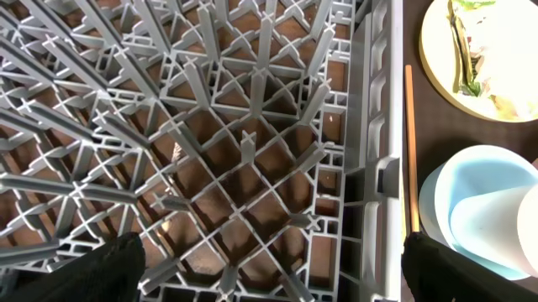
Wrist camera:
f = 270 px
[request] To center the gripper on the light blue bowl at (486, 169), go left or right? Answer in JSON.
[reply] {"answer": "right"}
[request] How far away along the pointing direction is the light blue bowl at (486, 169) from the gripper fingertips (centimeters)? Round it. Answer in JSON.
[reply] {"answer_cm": 16}
